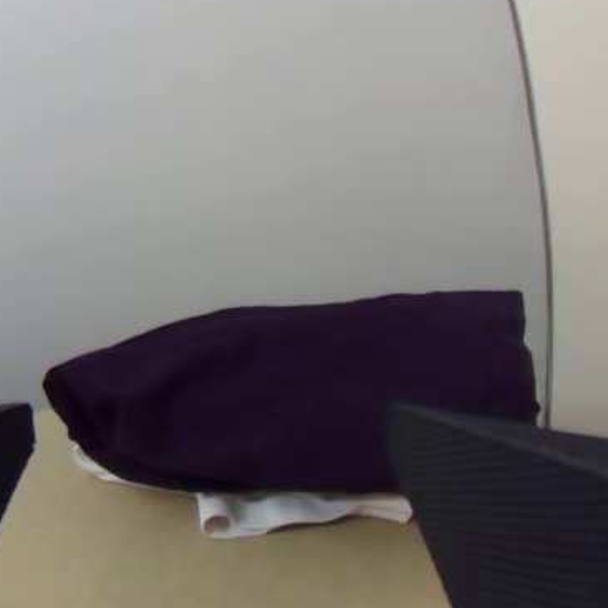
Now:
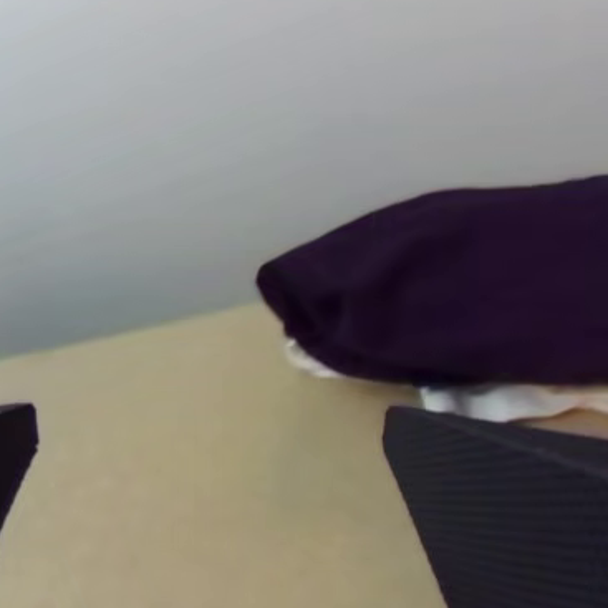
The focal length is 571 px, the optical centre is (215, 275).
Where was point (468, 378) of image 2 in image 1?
[241, 485]
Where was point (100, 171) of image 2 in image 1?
out of view
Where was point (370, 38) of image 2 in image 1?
[190, 158]
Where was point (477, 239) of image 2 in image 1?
[260, 353]
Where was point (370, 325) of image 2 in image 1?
[145, 432]
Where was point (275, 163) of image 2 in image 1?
[88, 274]
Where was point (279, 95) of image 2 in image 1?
[97, 207]
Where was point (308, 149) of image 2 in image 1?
[121, 263]
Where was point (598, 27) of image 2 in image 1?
[421, 152]
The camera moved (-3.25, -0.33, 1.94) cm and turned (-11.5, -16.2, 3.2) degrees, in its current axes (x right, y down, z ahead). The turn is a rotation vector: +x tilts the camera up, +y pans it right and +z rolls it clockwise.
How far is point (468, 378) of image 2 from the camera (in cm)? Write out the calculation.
Same point in image 1: (241, 485)
Lens distortion: too large to triangulate
Depth: about 29.1 cm
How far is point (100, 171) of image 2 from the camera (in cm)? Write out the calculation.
Same point in image 1: out of view, so can't triangulate
Depth: about 68.7 cm
